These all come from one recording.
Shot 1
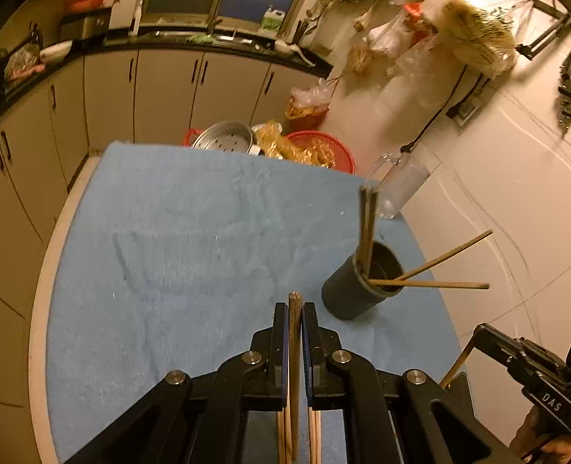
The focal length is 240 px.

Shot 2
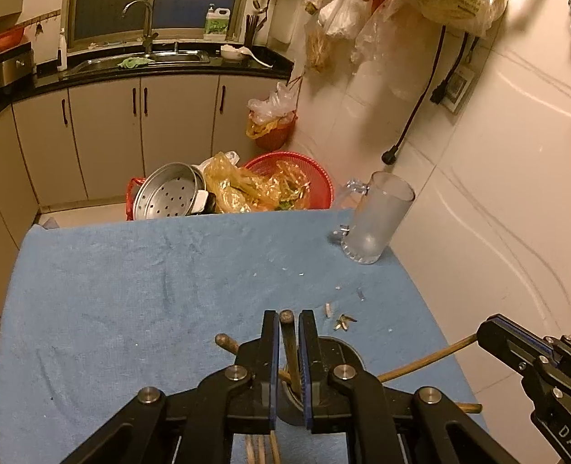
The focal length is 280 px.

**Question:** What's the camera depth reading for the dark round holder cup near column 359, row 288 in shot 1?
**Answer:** roughly 27.7 centimeters

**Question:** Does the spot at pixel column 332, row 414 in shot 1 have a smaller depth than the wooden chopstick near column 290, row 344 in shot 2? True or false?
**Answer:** false

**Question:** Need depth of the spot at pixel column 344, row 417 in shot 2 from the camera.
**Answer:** roughly 6.2 centimeters

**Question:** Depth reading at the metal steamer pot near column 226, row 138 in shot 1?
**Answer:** roughly 81.8 centimeters

